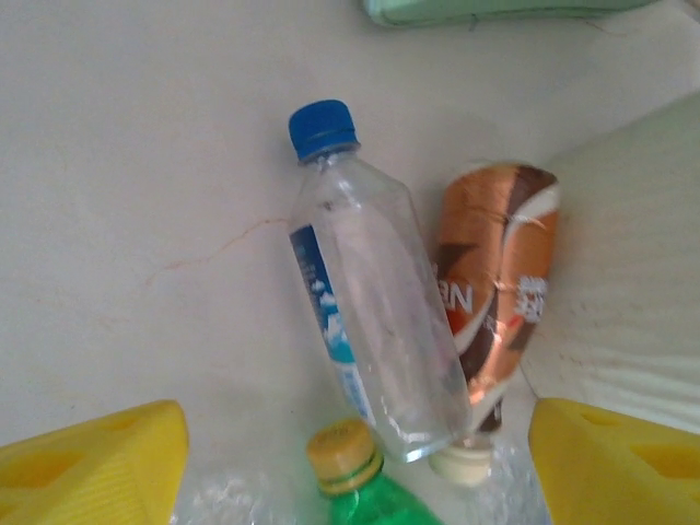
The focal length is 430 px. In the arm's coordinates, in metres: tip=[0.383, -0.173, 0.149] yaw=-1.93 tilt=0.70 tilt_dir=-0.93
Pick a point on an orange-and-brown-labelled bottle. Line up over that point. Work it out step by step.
Orange-and-brown-labelled bottle: at (498, 275)
Where the gripper would land: (249, 364)
Offset right in the picture: about 0.105 m
Offset up in the picture: about 0.042 m
Picture right, in the arm's axes = (cos(yaw), sin(yaw)) = (cos(-1.93), sin(-1.93)) = (-0.352, -0.936)
Picture up, in the arm's axes = (-sin(yaw), cos(yaw)) = (0.936, -0.352)
Move = offset right * picture right + offset up * picture up = 0.105 * (-0.352, -0.936) + 0.042 * (0.936, -0.352) = (0.002, -0.113) m
Target = tip + move = (0.383, -0.173) + (0.002, -0.113) = (0.385, -0.286) m
Distance to move = sqrt(0.002^2 + (-0.113)^2) = 0.113 m
Already lined up (within 0.02 m)? 0.113 >= 0.02, so no
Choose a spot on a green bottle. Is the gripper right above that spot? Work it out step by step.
Green bottle: at (356, 481)
Where the gripper would land: (249, 364)
Offset right in the picture: about 0.038 m
Offset up in the picture: about -0.047 m
Picture right, in the arm's axes = (cos(yaw), sin(yaw)) = (cos(-1.93), sin(-1.93)) = (-0.352, -0.936)
Picture up, in the arm's axes = (-sin(yaw), cos(yaw)) = (0.936, -0.352)
Move = offset right * picture right + offset up * picture up = 0.038 * (-0.352, -0.936) + (-0.047) * (0.936, -0.352) = (-0.057, -0.019) m
Target = tip + move = (0.383, -0.173) + (-0.057, -0.019) = (0.326, -0.192) m
Distance to move = sqrt((-0.057)^2 + (-0.019)^2) = 0.060 m
Lined up (within 0.02 m)? 0.060 >= 0.02, so no
